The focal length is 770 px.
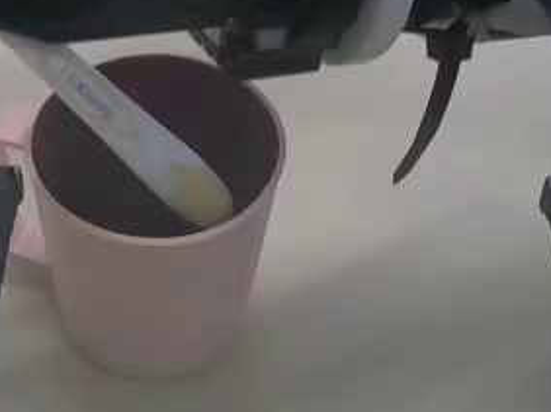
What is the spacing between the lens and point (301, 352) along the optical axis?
0.975ft

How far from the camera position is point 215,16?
0.600ft

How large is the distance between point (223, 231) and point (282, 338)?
90 mm

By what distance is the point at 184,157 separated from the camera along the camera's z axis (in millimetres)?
217

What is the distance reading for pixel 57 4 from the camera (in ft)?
0.541

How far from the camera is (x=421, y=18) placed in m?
0.220

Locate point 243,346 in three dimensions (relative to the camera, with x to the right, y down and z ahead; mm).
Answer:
(-12, 53, 295)

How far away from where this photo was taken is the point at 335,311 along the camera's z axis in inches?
12.18

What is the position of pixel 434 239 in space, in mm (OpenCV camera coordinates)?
(67, 14, 334)

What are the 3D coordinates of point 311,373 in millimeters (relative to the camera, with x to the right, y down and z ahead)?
(13, 62, 293)

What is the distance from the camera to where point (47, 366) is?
27.8 centimetres

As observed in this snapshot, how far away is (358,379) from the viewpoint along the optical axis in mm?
295

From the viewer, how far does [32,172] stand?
0.699 ft
